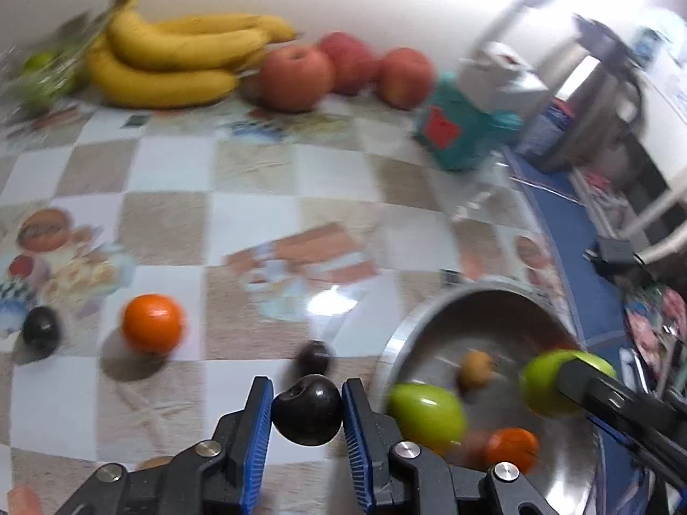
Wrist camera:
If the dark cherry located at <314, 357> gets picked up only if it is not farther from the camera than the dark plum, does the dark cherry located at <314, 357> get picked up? no
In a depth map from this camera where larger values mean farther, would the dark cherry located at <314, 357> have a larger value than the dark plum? yes
